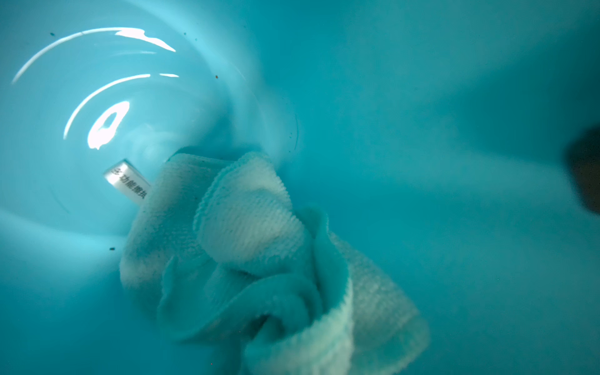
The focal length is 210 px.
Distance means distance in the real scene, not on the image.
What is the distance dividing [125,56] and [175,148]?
0.052 meters

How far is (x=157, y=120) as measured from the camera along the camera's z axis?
128 millimetres

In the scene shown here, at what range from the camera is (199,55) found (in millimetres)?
117

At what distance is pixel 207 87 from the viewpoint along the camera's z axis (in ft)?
0.425

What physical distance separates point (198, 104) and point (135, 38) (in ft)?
0.130

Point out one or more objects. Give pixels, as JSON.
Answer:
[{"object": "pale mint-green terry cloth", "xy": [247, 227]}]

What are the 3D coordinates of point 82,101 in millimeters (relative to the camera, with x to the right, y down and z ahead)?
(-112, -39, 107)

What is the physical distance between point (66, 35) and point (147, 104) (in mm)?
38

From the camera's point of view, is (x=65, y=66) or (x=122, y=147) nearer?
(x=65, y=66)

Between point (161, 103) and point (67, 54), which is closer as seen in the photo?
point (67, 54)

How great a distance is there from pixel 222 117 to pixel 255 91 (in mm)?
31

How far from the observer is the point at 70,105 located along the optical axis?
0.105 meters

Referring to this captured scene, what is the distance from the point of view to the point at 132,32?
0.104m

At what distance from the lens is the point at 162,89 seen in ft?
0.396

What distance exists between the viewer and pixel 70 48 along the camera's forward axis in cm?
9.6

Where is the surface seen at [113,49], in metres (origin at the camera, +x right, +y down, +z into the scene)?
(-0.093, -0.062, 0.104)

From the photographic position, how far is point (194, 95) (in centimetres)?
12.9
